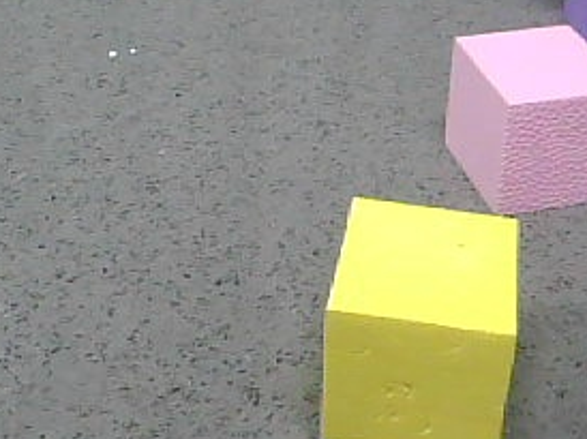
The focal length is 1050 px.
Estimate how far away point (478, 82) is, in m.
0.47
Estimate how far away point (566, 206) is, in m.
0.48
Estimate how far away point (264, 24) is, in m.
0.62
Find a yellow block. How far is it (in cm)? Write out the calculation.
Pixel: (423, 296)
Edge pixels: (327, 320), (514, 345)
Span in pixels = √((514 - 327)² + (345 - 320)²) = 189 px
Real span ≈ 5.8 cm
Distance from the camera = focal length × real span / span in pixels = 1050 × 5.8 / 189 = 32.2 cm
